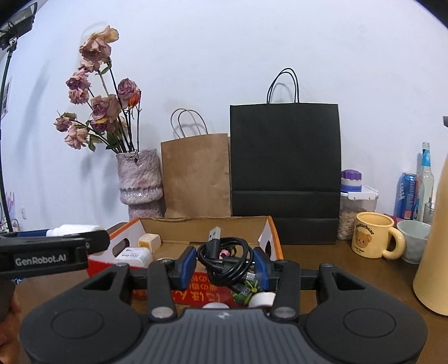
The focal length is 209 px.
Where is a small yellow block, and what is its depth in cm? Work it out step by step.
Pixel: (150, 241)
Edge pixels: (139, 236), (161, 247)
Size in the image = sqrt((161 - 139)^2 + (247 - 236)^2) = 25 px
Physical size: about 5.5 cm
Depth = focal length * physical size / size in the image = 209 * 5.5 / 25 = 46.0 cm
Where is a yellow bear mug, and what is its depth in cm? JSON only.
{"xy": [372, 236], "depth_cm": 34.7}
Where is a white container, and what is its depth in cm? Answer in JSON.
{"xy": [133, 256], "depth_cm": 35.1}
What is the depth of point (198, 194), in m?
0.547
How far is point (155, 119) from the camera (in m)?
0.596
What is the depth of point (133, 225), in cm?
47.2
